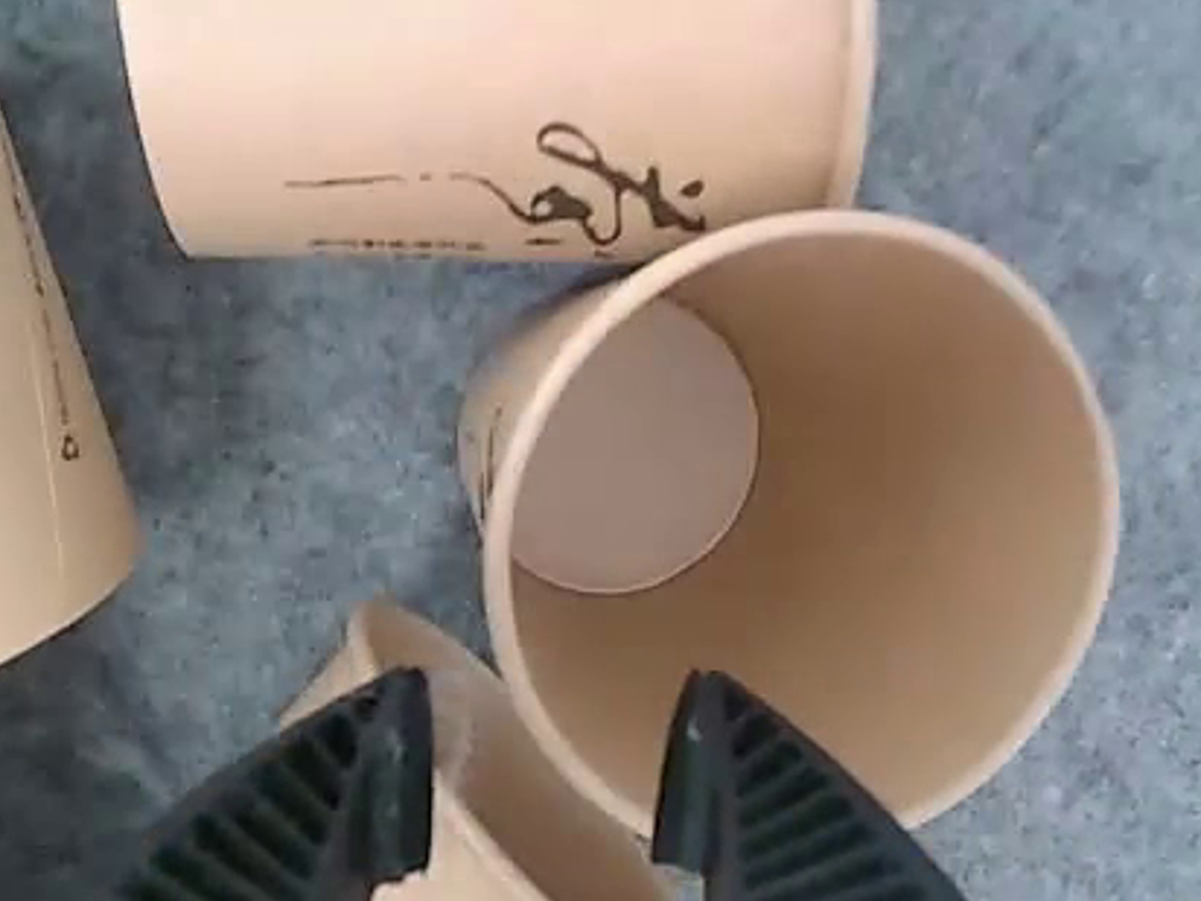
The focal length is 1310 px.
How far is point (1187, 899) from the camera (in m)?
0.28
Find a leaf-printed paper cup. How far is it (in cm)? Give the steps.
Location: (485, 33)
Edges: (123, 34), (873, 34)
Size in the image = 873 − 123 = 750 px
True size ≈ 8.6 cm
Depth = focal length × true size / size in the image = 1310 × 8.6 / 750 = 15.0 cm
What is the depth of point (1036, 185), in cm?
23.9
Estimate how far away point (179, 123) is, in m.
0.16
